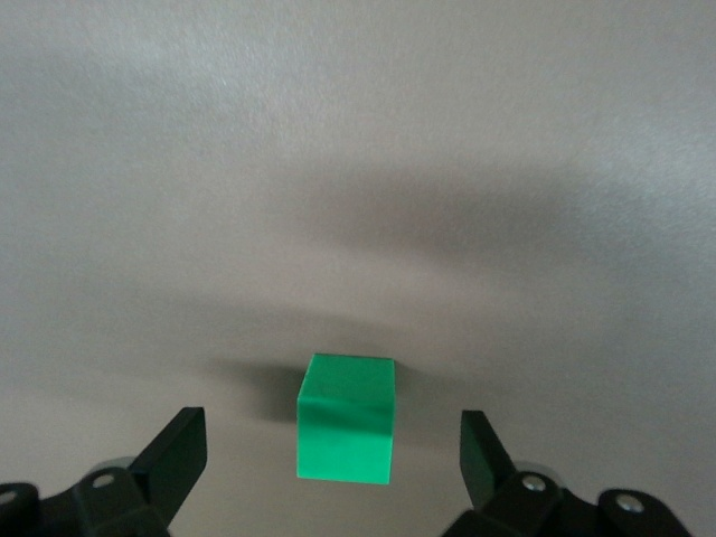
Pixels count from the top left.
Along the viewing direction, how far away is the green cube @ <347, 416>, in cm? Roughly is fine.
15 cm
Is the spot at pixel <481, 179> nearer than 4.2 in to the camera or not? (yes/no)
no
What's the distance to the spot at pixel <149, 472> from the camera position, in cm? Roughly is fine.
11 cm
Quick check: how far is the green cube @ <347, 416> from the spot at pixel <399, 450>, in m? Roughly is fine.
0.05 m
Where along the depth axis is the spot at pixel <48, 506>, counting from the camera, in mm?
101 mm
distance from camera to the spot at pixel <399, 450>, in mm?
190 mm
